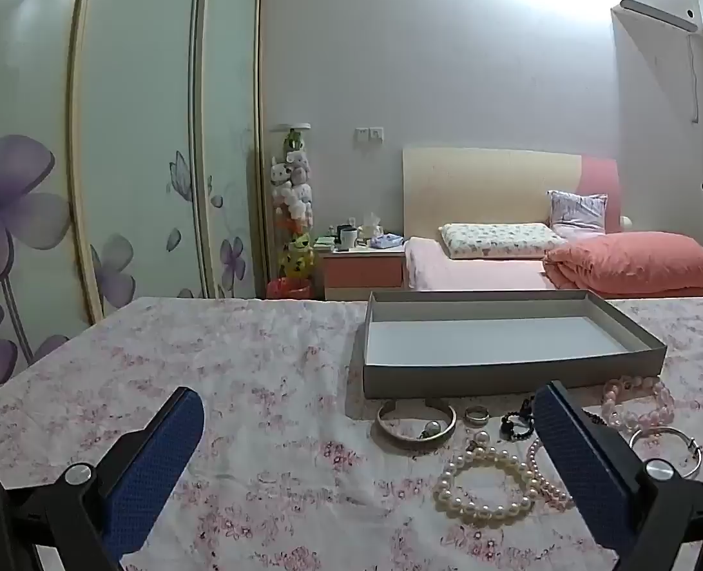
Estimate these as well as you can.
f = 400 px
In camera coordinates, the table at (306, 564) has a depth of 18 centimeters.
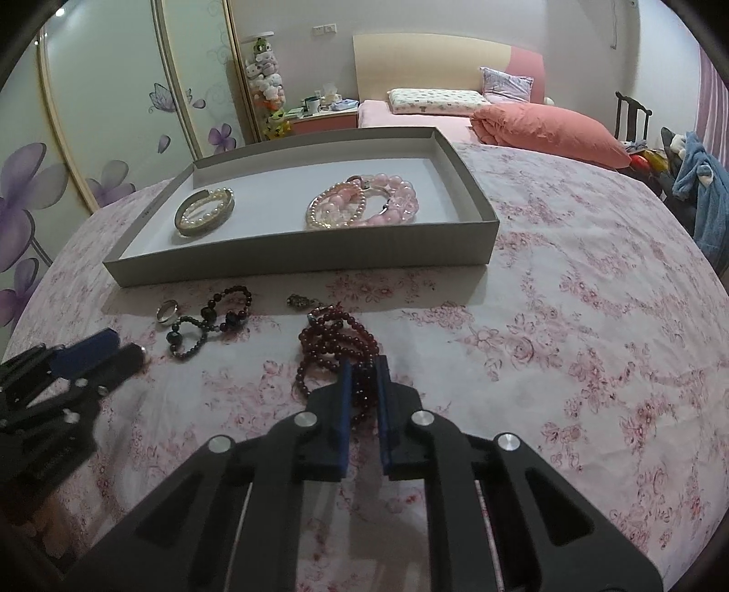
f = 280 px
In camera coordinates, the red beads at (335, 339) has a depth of 14 centimeters.
